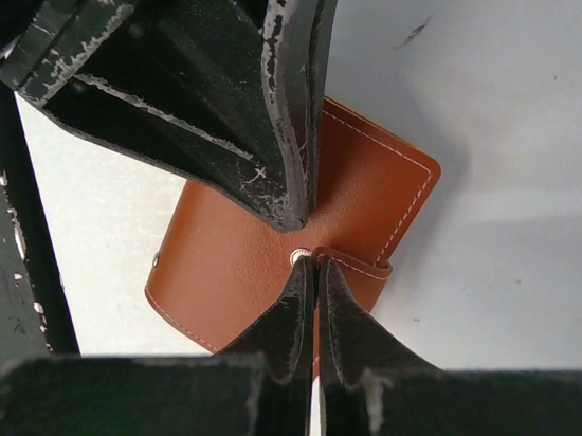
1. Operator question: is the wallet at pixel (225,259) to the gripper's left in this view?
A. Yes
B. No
A
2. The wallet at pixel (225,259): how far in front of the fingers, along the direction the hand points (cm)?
1.0 centimeters
